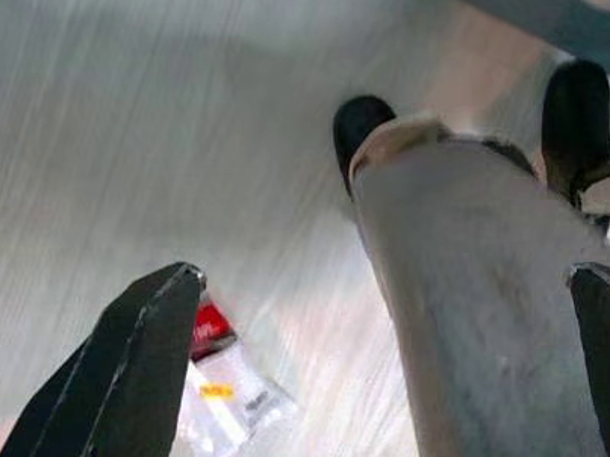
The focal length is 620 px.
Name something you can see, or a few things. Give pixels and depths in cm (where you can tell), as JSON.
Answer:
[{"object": "pale wooden floor", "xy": [84, 88], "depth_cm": 60.8}, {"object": "small clear packet", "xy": [227, 397]}]

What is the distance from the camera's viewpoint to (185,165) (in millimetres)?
627

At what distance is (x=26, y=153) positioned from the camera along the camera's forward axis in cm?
62.1

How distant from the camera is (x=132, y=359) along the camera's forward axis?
0.08 metres

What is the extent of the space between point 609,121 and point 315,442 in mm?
472

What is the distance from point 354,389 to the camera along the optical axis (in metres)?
0.69

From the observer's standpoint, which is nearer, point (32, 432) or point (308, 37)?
point (32, 432)

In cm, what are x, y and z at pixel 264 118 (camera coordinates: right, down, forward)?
(-4.0, -10.9, 61.9)

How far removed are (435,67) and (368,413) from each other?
0.39 m

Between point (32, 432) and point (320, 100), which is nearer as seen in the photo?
point (32, 432)

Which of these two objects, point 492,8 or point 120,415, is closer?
point 120,415

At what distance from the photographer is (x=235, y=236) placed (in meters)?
0.65

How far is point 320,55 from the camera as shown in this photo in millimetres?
606

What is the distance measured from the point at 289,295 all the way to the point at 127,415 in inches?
23.10

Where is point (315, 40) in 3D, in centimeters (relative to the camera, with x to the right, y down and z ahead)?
(1.1, -18.5, 60.3)

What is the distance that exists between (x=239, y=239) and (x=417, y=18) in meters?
0.29

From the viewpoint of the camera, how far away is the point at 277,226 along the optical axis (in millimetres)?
645

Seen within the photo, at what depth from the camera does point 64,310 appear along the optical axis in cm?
66.2
